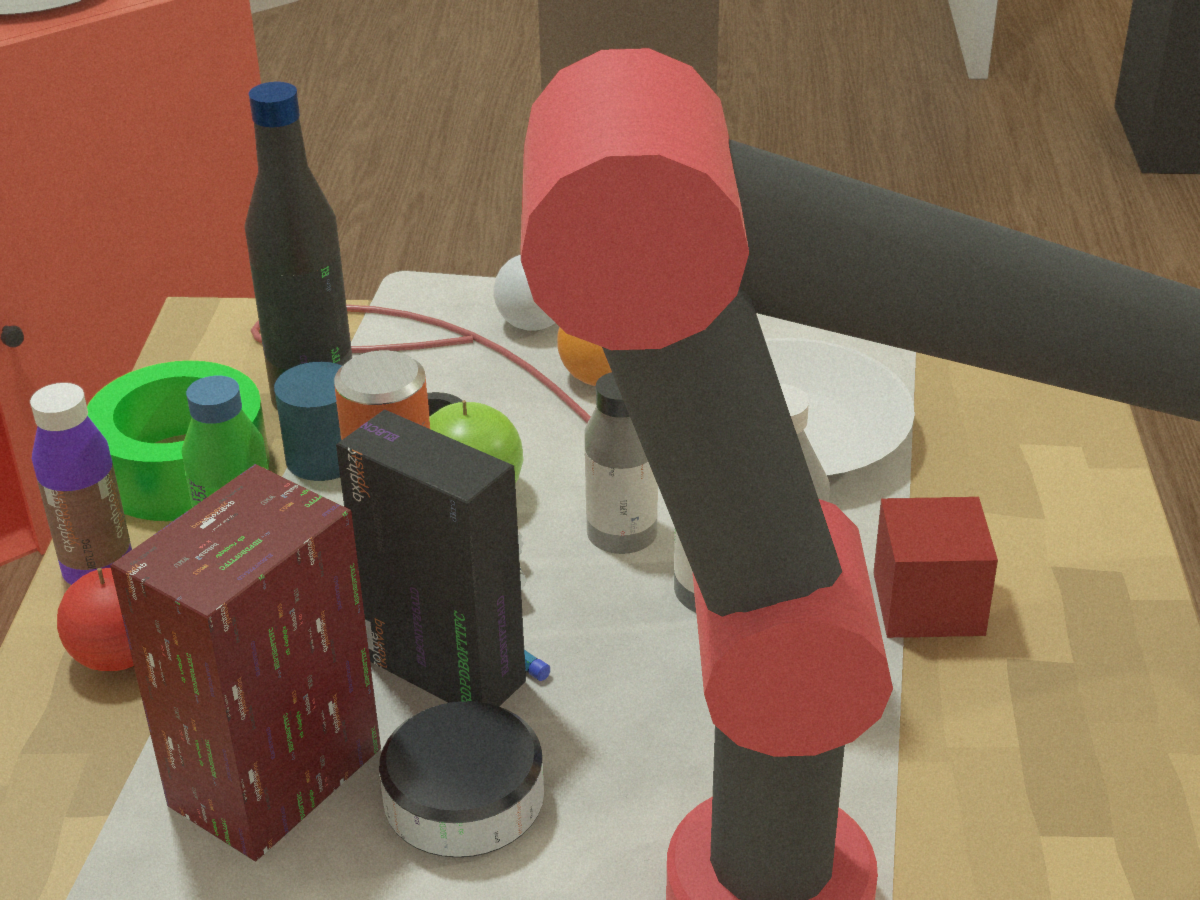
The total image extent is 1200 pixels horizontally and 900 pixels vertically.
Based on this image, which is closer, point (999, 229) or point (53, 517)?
point (999, 229)

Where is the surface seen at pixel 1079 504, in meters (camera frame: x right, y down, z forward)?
(0.308, 0.035, 1.128)

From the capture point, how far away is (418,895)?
0.882 meters

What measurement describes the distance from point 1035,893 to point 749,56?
9.611ft

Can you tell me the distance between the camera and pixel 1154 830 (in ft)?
2.987

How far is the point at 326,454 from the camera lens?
114.6 cm

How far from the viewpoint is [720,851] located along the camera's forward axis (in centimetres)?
82.9

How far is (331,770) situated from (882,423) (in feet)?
1.497

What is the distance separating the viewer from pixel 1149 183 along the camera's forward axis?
10.357ft

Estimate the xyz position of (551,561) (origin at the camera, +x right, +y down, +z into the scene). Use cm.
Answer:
(-3.0, 6.9, 108.9)

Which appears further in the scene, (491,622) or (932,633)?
(932,633)

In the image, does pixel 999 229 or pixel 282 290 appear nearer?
pixel 999 229

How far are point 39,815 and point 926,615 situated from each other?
504 mm

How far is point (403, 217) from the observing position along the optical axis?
309.6 centimetres

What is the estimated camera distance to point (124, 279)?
223.5 cm

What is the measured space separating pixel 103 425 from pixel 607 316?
608 millimetres

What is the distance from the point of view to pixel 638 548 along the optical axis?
109.4 centimetres
